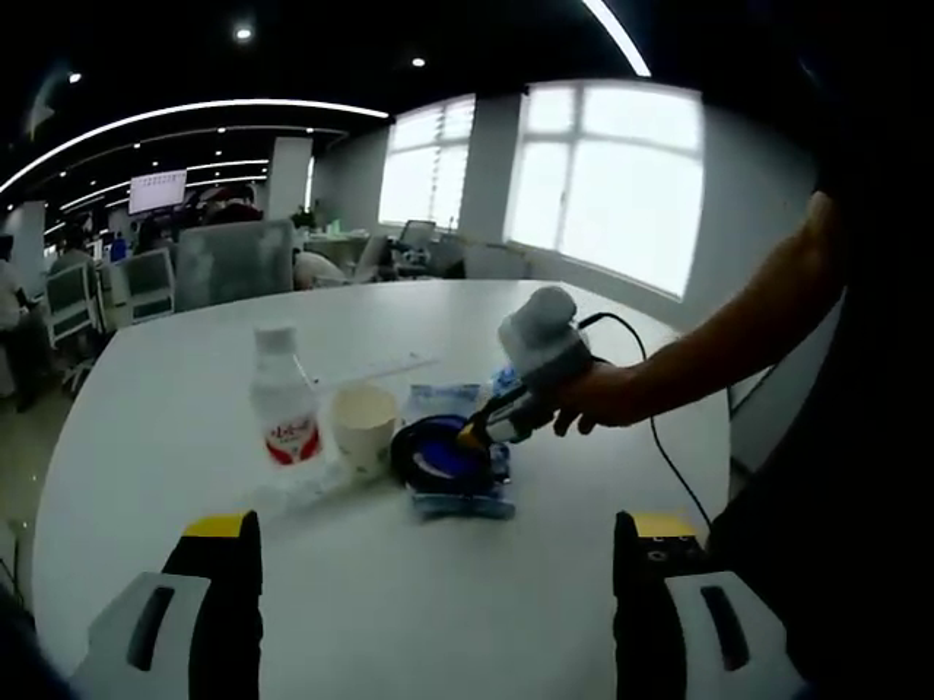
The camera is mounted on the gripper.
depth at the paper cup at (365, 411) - 11.9 in
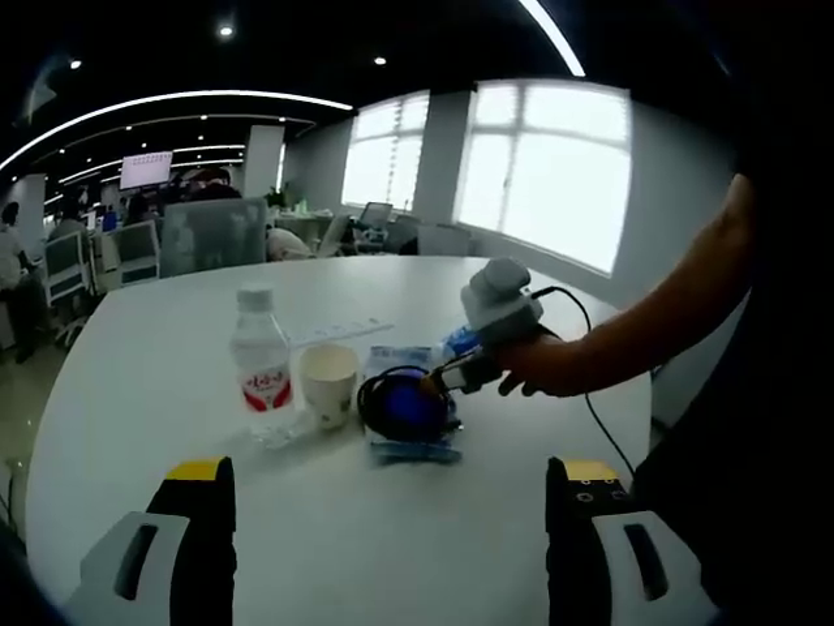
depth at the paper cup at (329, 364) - 12.4 in
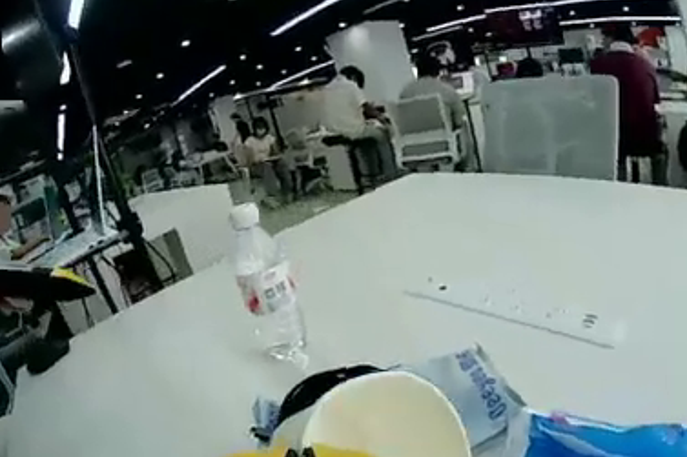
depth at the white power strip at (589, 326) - 12.9 in
